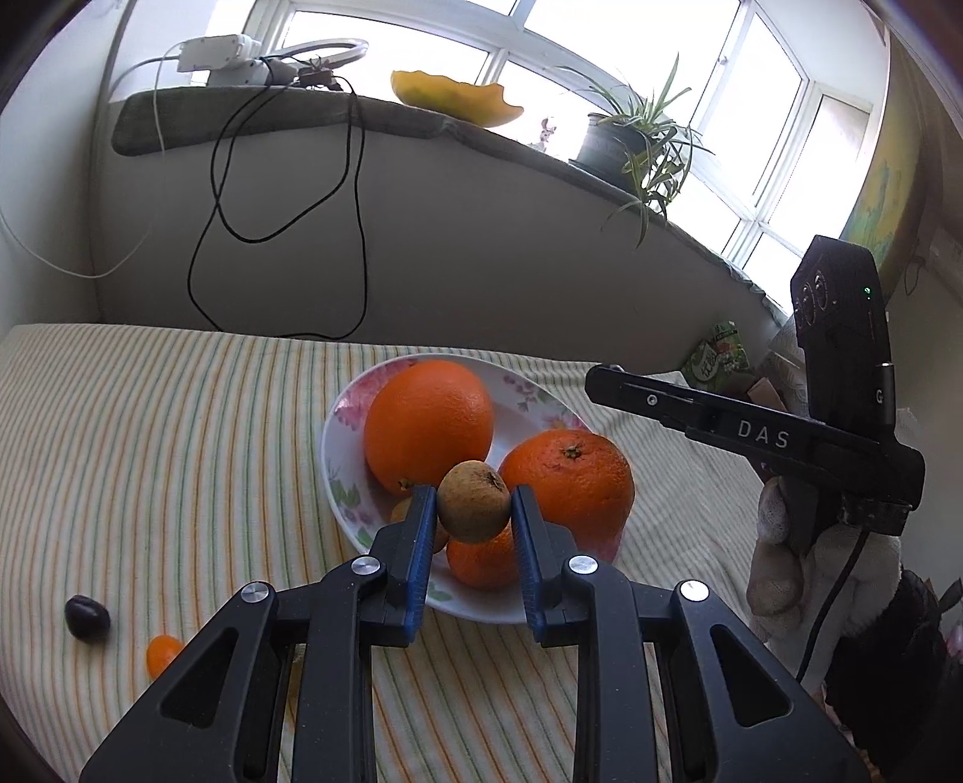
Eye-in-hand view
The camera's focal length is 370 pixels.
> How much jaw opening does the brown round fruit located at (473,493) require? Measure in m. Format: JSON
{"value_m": 0.023}
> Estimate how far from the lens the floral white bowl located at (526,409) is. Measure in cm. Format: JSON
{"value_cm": 26.1}
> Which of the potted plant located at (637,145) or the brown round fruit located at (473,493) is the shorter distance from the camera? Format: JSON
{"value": "brown round fruit"}
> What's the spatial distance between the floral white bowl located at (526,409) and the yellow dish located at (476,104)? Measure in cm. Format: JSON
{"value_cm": 38.0}
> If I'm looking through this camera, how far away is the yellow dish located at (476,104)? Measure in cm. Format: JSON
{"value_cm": 34.8}
